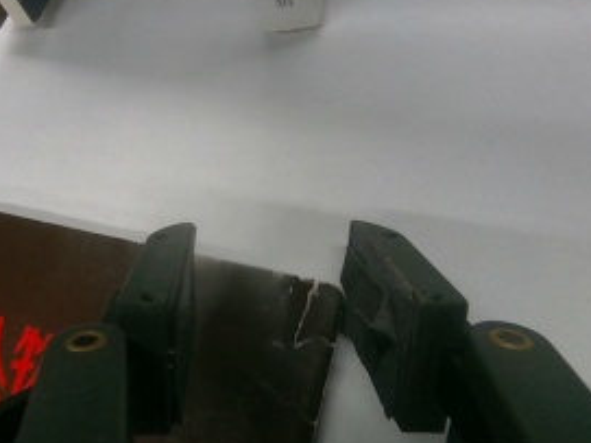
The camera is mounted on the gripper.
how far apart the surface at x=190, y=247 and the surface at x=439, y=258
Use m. The vector from the surface at x=190, y=247 to the surface at x=439, y=258 has a length of 0.056 meters.
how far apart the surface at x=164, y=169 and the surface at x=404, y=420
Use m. The vector from the surface at x=164, y=169 to the surface at x=404, y=420 has a length of 0.093 meters.
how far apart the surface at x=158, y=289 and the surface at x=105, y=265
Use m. The vector from the surface at x=158, y=289 to the surface at x=105, y=265 has a length of 0.056 meters.
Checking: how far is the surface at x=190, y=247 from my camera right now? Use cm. The range from the camera to the surface at x=190, y=247 is 9.1 centimeters.
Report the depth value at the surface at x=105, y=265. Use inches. The depth of the surface at x=105, y=265 is 4.8 inches.
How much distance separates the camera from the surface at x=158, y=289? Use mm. The surface at x=158, y=289 sits 74 millimeters from the camera.
